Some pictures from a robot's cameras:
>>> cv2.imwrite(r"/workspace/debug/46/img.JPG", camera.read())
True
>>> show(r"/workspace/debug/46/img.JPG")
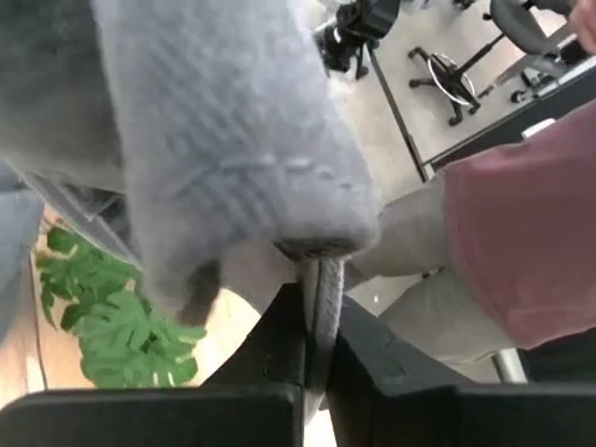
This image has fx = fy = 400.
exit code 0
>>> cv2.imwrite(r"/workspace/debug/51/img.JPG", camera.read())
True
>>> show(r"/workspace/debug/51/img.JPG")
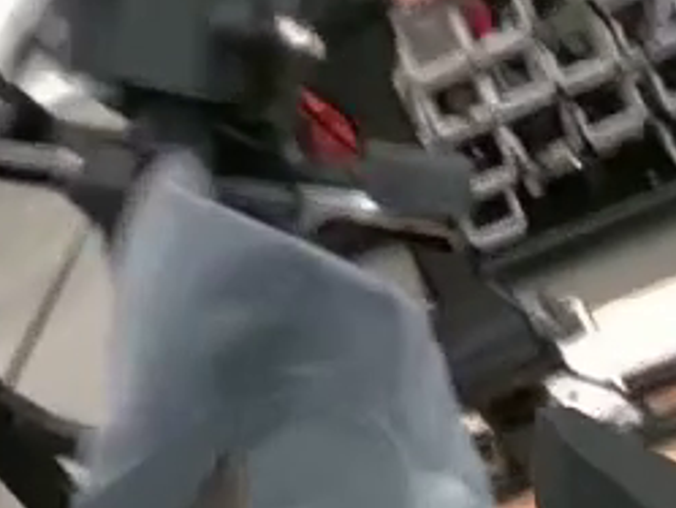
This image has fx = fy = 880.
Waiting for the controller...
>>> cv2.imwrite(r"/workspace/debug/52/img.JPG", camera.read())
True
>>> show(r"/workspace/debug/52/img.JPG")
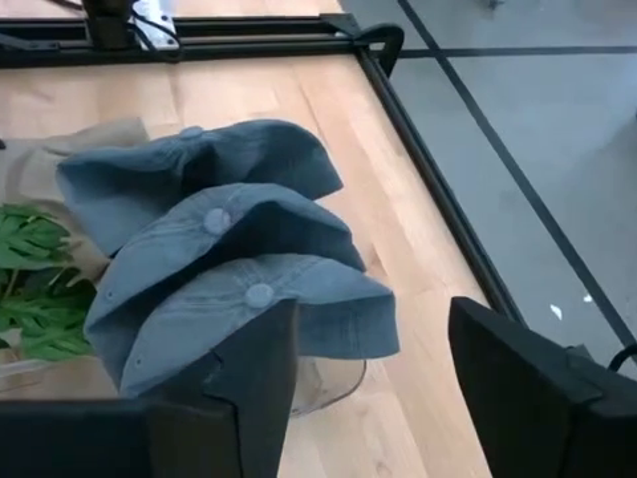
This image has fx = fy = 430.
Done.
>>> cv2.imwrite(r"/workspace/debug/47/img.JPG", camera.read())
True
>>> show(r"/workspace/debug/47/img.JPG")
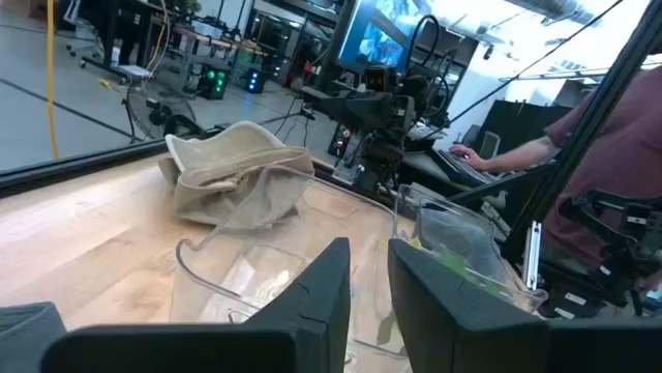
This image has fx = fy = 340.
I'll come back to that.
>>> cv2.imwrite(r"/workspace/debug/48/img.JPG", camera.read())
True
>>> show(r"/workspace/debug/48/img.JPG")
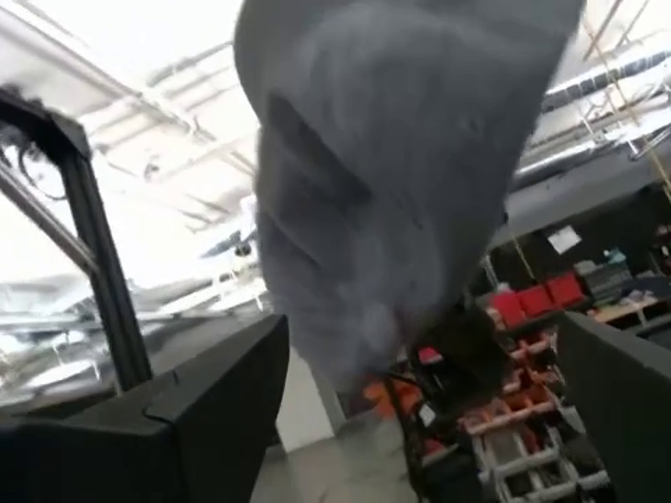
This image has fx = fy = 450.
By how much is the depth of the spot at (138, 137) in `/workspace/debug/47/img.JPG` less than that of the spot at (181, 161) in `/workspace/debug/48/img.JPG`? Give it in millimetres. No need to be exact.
1034
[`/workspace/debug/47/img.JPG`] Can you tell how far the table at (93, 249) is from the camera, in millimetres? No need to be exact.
322
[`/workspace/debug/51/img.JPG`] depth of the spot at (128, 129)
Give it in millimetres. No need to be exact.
283
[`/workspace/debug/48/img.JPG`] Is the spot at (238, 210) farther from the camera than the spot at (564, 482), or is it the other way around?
spot at (238, 210)
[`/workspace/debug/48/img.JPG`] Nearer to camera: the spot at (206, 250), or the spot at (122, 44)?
spot at (122, 44)
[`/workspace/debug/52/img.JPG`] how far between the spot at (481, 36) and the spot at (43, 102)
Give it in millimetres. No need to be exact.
2527
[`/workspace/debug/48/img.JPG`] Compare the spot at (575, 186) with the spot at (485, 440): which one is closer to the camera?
spot at (485, 440)
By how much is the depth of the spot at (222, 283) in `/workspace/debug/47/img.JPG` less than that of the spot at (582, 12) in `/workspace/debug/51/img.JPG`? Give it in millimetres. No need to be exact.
1886
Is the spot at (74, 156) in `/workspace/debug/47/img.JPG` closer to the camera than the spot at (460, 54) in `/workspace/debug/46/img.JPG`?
Yes.
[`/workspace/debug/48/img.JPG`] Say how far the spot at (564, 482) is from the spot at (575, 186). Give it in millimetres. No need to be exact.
3969
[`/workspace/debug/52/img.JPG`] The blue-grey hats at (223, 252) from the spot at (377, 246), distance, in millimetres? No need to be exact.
270
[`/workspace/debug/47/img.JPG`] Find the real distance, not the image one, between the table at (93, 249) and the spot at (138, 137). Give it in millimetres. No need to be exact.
2898
